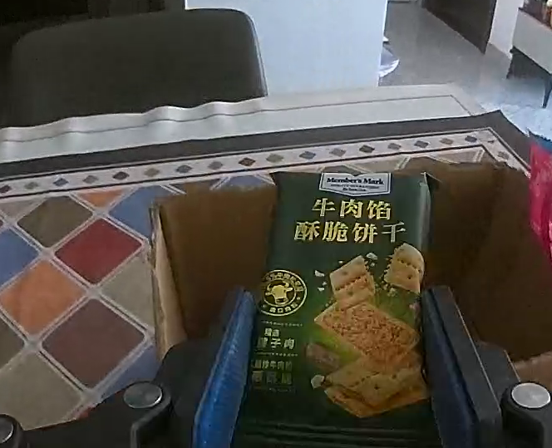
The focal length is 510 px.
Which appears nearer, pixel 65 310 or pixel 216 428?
pixel 216 428

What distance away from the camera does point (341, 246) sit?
5.06 inches

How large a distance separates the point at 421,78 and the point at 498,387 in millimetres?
2548

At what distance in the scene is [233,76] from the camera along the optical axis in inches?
27.69

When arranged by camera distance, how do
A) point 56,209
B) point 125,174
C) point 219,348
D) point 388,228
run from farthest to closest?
point 125,174 → point 56,209 → point 388,228 → point 219,348

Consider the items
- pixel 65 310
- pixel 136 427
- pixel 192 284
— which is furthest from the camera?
pixel 65 310

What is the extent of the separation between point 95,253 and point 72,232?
4.5cm

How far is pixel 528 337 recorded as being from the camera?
313 mm

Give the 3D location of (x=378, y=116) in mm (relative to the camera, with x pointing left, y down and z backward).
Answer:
(-136, -142, -662)

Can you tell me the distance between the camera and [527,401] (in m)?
0.07

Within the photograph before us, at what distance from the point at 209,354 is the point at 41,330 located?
354 mm

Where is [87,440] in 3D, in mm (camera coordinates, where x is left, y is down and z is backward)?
(30, 34, -72)

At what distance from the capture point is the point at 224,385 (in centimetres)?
9.4

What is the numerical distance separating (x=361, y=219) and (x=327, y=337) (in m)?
0.03

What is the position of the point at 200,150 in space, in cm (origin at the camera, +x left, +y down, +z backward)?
(9.0, -8.5, -59.7)

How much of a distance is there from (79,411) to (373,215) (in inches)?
12.03

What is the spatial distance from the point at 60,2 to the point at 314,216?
132.48 inches

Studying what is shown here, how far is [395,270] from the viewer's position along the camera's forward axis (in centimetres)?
12.3

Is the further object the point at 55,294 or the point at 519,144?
the point at 519,144

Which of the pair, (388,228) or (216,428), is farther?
(388,228)

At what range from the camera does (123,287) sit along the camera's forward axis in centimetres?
43.6

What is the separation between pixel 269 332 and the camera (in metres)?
0.12

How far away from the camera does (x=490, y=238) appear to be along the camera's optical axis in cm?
34.8
